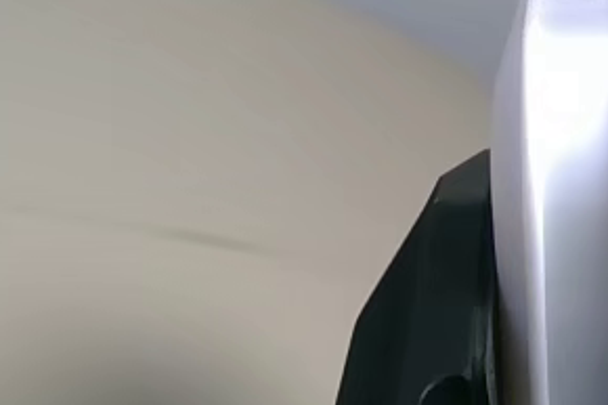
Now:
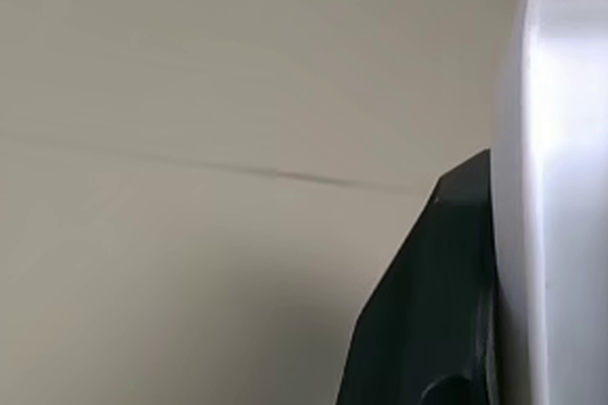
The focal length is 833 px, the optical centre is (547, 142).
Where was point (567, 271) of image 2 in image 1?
moved
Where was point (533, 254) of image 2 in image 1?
moved
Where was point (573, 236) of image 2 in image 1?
moved
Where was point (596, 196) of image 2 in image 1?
moved
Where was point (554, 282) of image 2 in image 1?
moved
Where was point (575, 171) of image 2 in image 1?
moved
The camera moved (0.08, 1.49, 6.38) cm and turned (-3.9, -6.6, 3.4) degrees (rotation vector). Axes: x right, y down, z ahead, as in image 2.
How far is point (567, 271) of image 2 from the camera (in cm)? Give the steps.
In image 1: it moved, so can't triangulate
Depth ≈ 8.3 cm
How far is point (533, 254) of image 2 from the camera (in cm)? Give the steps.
In image 1: it moved, so can't triangulate
Depth ≈ 8.3 cm
